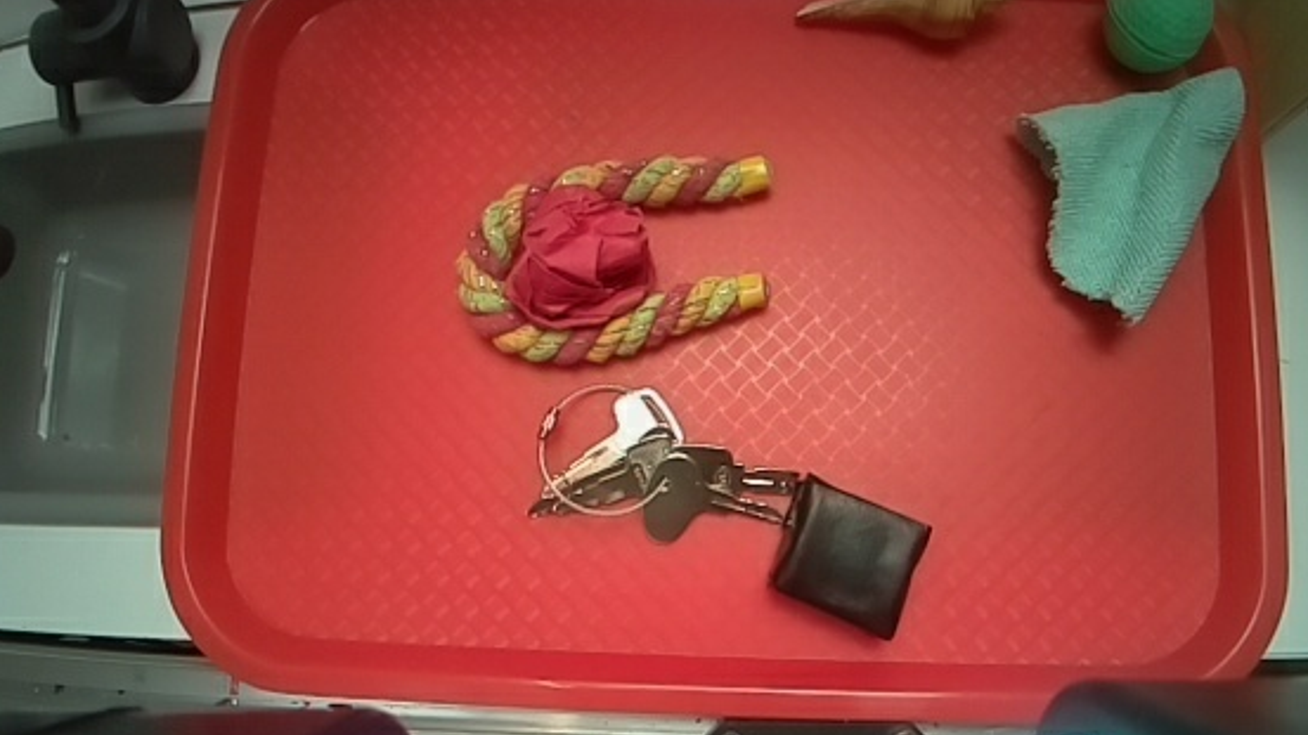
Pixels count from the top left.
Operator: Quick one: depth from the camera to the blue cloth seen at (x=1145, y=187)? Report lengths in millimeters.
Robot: 278mm from the camera.
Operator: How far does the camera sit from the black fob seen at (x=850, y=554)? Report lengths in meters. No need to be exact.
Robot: 0.27m.
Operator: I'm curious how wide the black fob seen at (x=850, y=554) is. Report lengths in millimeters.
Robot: 46mm wide.
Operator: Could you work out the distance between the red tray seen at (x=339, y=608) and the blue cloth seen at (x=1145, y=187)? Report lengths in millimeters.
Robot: My estimate is 339mm.
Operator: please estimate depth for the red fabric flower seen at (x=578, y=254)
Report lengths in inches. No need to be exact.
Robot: About 11in from the camera.
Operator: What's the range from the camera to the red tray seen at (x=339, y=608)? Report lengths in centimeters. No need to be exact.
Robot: Estimated at 29cm.
